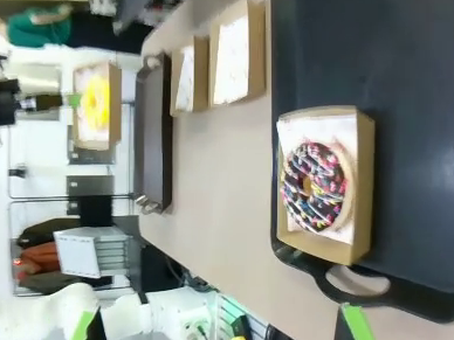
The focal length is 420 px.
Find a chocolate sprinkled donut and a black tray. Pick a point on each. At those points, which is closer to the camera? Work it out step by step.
Chocolate sprinkled donut: at (315, 181), depth ≈ 41.5 cm
Black tray: at (371, 18), depth ≈ 37.4 cm
Compare the depths: 37.4 < 41.5
Answer: black tray
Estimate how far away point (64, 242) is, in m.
2.188
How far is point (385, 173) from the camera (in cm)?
37.5
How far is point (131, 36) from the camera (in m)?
2.846
